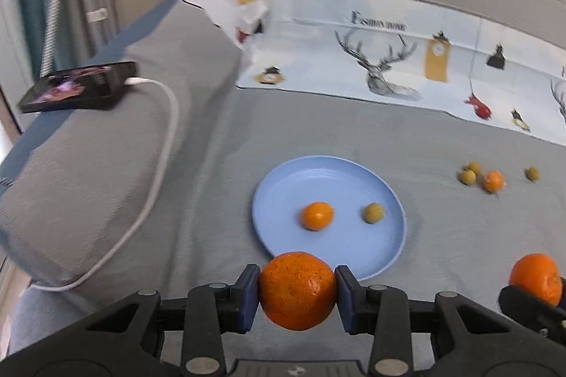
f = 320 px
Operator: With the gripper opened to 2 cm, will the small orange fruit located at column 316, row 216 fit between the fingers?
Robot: No
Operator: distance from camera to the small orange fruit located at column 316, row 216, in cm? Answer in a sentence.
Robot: From the look of it, the small orange fruit located at column 316, row 216 is 38.0 cm from the camera.
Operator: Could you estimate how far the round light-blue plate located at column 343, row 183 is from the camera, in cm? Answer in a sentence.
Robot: The camera is separated from the round light-blue plate located at column 343, row 183 by 44.2 cm.
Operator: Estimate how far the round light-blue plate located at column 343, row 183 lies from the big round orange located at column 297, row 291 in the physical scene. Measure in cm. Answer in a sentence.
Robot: The segment joining the big round orange located at column 297, row 291 and the round light-blue plate located at column 343, row 183 has a length of 32.8 cm.
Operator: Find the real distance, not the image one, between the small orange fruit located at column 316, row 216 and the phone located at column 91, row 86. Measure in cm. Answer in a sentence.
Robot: The real-world distance between the small orange fruit located at column 316, row 216 and the phone located at column 91, row 86 is approximately 29.7 cm.
